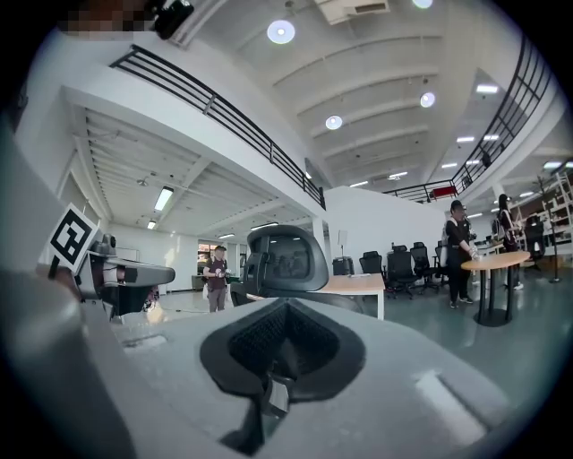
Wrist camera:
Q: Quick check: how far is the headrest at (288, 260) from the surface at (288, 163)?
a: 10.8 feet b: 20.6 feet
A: a
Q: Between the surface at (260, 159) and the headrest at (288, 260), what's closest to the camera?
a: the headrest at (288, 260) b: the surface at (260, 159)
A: a
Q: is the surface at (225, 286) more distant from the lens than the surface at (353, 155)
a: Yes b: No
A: b
